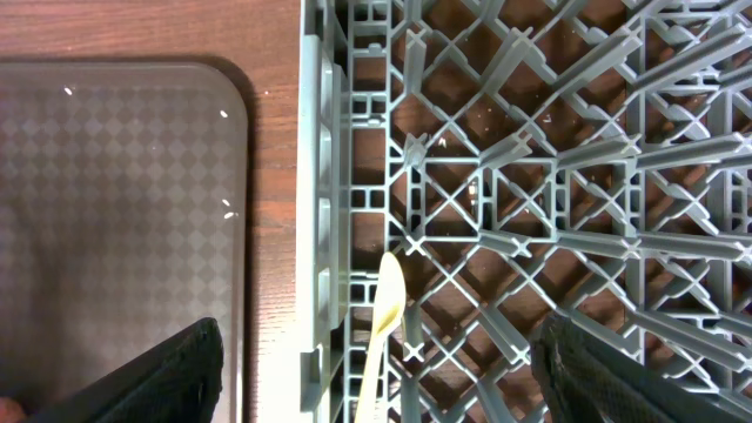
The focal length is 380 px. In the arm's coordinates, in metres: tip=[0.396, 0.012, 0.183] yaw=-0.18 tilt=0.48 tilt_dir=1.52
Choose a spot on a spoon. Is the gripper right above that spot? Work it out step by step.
Spoon: at (390, 288)
Spot straight below the gripper: (389, 273)
Error right in the picture ≈ 0.001 m
Error up in the picture ≈ -0.010 m
Picture right, in the arm's axes = (cos(yaw), sin(yaw)) = (cos(-0.18), sin(-0.18)) = (0.984, -0.179)
Picture up, in the arm's axes = (-sin(yaw), cos(yaw)) = (0.179, 0.984)
Move = error right × picture right + error up × picture up = 0.001 × (0.984, -0.179) + (-0.010) × (0.179, 0.984) = (-0.001, -0.010) m
Goal = tip + move = (0.396, 0.012) + (-0.001, -0.010) = (0.395, 0.002) m
Length of the move = √((-0.001)² + (-0.010)²) = 0.010 m
Lined up (within 0.02 m)? 0.010 < 0.02, so yes
